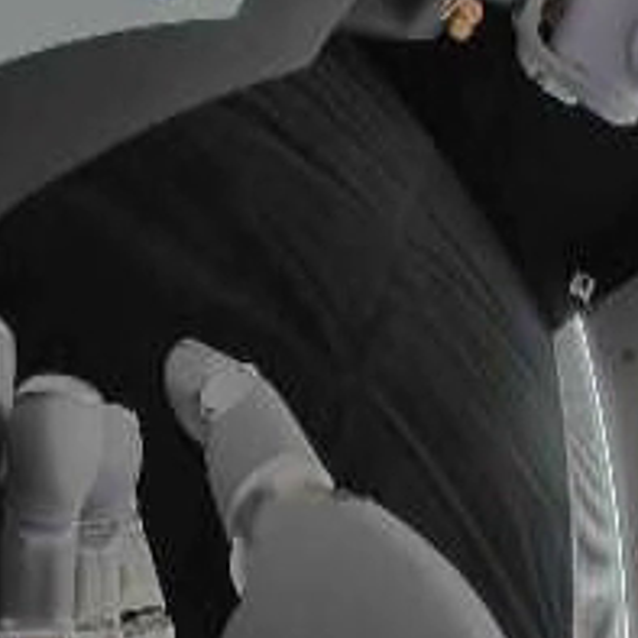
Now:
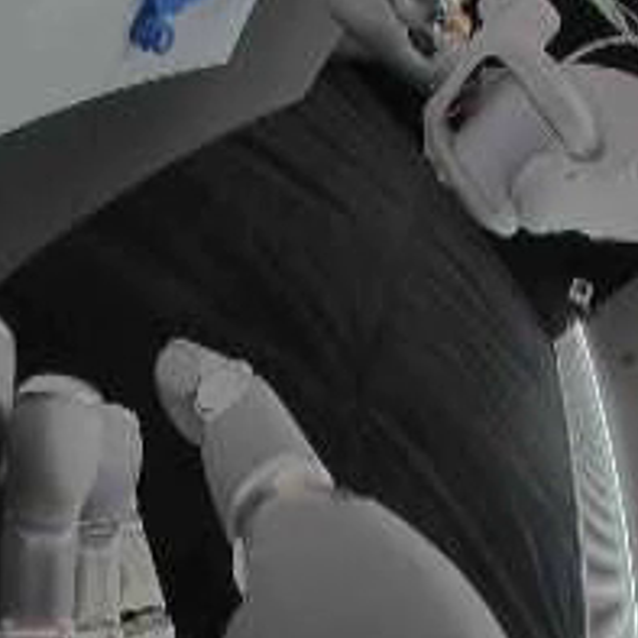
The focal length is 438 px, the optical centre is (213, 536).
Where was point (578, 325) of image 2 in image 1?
[578, 320]
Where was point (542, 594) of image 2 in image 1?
[532, 584]
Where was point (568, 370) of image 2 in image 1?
[567, 364]
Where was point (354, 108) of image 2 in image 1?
[358, 83]
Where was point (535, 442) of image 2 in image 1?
[531, 433]
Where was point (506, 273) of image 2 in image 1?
[508, 263]
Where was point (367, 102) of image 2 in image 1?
[372, 77]
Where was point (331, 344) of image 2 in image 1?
[330, 319]
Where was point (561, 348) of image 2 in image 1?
[561, 341]
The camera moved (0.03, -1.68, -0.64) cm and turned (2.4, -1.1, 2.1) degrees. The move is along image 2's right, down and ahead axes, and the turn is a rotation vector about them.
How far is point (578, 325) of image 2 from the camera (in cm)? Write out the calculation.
Same point in image 1: (578, 320)
Lens distortion: too large to triangulate
Estimated depth ≈ 234.5 cm
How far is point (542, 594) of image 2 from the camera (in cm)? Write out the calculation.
Same point in image 1: (532, 584)
Lens distortion: too large to triangulate
Estimated depth ≈ 146.2 cm
